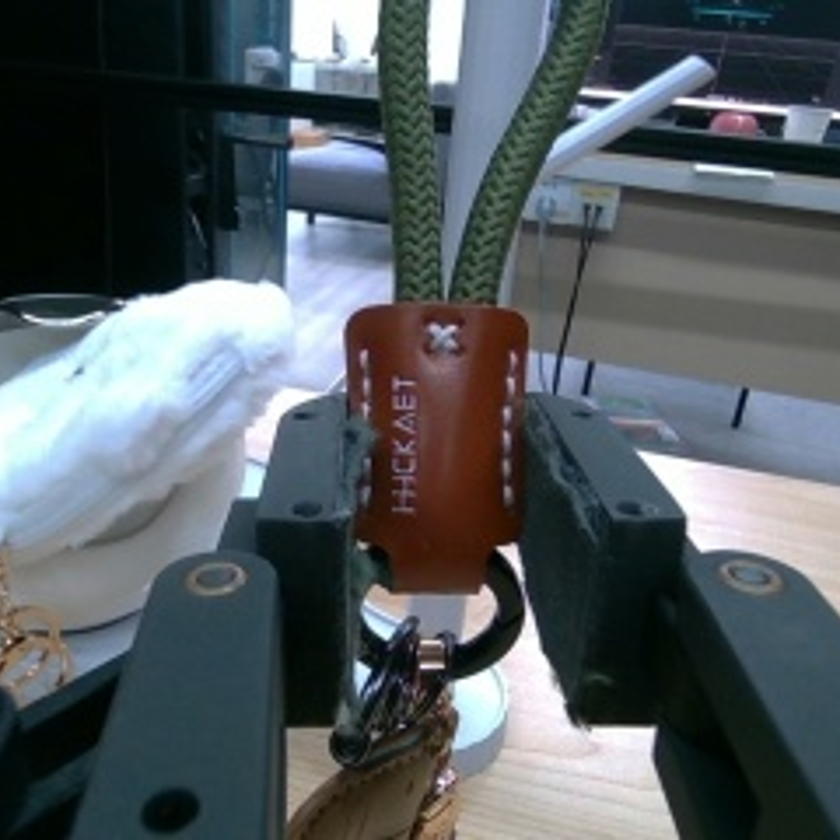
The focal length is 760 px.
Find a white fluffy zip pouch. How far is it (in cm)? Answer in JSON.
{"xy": [82, 477], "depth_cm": 20.2}
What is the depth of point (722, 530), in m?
0.40
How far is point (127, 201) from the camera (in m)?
1.39
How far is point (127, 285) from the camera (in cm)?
145.6
